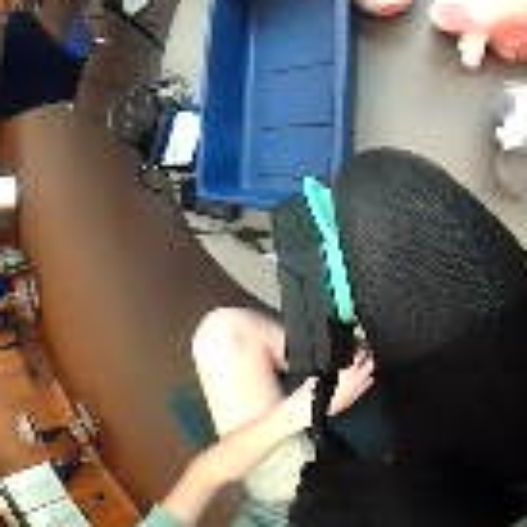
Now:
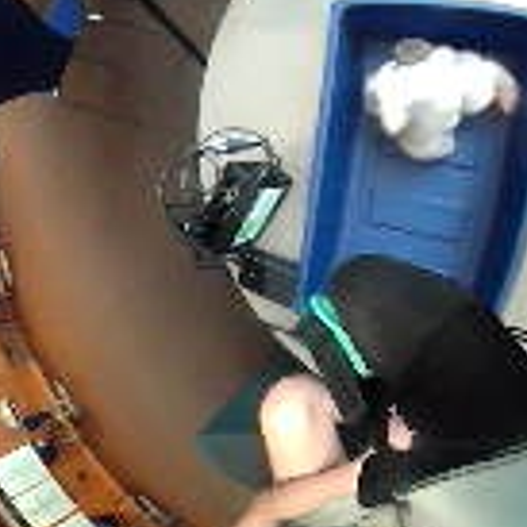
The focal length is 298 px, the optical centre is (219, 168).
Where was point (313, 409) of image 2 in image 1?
[243, 341]
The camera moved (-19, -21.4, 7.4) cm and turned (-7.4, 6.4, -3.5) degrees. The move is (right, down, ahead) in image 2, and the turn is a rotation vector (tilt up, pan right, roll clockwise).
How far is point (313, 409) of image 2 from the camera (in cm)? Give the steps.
In image 1: (243, 341)
Lens distortion: too large to triangulate
Estimated depth: about 43.3 cm
